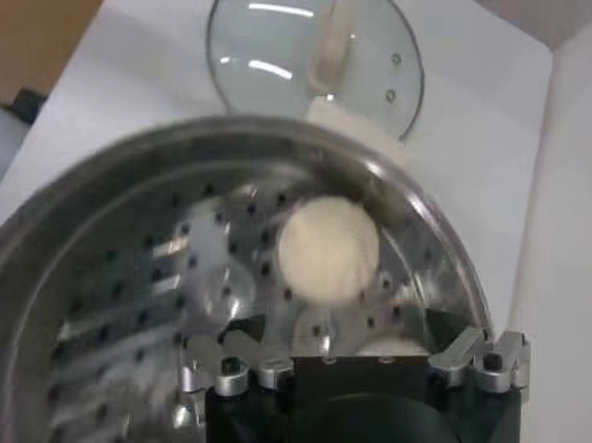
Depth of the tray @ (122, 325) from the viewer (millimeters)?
Depth: 266 millimeters.

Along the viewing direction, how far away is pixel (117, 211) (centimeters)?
About 27.6 centimeters from the camera.

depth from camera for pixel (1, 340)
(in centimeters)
Close to 23.0 centimeters.

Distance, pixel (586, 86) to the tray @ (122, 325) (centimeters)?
Best guess: 65.6 centimeters.

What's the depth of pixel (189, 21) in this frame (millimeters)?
I'd estimate 483 millimeters.

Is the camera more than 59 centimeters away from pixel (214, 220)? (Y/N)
N

